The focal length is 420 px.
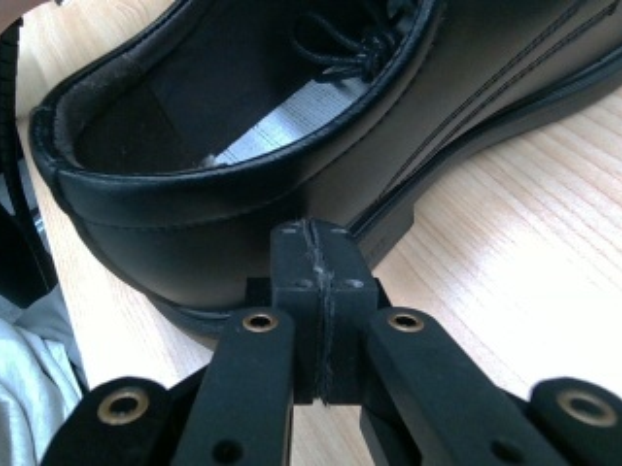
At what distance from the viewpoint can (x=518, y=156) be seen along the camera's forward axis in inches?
6.55

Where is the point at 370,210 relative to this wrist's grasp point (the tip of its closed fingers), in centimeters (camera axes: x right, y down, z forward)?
(1.9, -1.3, 1.4)

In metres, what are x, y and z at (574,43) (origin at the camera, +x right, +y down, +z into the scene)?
(0.082, -0.059, 0.139)

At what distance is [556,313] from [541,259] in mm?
19

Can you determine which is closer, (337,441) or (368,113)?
(368,113)

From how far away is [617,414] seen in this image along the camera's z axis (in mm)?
57

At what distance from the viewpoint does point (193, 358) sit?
166 millimetres

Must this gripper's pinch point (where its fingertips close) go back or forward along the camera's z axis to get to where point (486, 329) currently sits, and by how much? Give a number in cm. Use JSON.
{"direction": "forward", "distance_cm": 3.0}

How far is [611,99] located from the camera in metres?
0.17

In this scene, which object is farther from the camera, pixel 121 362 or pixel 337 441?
pixel 121 362

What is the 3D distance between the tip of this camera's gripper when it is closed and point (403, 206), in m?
0.04

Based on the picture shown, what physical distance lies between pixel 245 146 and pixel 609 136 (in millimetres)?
145

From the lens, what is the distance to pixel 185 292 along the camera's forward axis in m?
0.10

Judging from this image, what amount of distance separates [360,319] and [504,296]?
0.09 m

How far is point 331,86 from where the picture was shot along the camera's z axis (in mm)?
205

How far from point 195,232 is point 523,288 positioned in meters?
0.11

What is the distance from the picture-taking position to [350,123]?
0.08 meters

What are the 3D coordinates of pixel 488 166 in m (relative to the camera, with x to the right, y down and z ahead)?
(0.067, -0.026, 0.168)

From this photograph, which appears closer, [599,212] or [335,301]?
[335,301]

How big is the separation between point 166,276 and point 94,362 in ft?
0.33

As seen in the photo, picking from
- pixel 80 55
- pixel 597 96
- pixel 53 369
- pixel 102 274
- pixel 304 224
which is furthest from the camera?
pixel 80 55

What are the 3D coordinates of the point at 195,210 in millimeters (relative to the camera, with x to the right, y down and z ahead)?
(-23, -4, 82)

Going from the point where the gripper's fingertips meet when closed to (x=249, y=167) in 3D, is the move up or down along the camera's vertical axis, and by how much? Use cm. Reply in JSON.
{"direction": "up", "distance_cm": 1.8}

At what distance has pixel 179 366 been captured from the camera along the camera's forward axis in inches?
6.53

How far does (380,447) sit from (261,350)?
0.088 feet

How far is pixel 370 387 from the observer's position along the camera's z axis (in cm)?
7.8

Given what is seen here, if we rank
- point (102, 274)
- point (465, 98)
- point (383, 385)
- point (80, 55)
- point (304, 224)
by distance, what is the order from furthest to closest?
point (80, 55), point (102, 274), point (465, 98), point (304, 224), point (383, 385)
